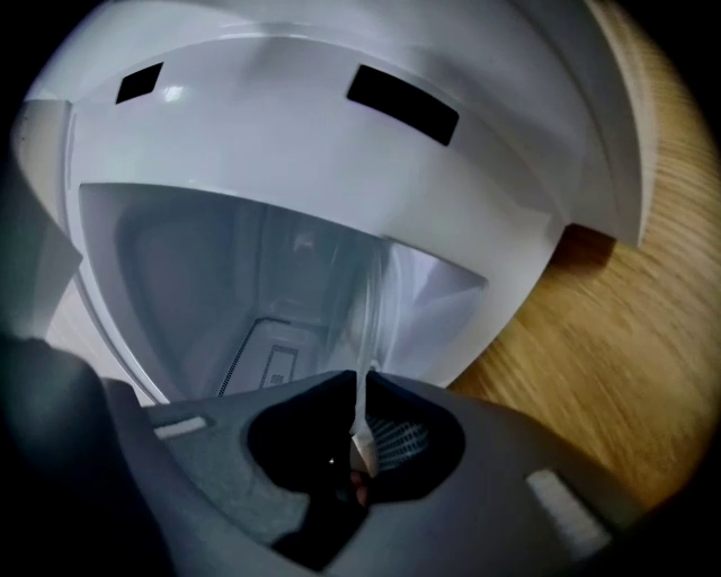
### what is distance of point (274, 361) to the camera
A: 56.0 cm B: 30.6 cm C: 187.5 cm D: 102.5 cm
B

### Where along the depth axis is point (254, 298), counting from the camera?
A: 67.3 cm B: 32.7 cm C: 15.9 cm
B

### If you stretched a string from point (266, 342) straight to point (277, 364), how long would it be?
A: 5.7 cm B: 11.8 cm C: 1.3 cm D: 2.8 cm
A

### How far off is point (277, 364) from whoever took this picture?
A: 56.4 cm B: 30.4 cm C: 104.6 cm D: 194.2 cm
B

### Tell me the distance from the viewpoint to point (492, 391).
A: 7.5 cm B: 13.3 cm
A

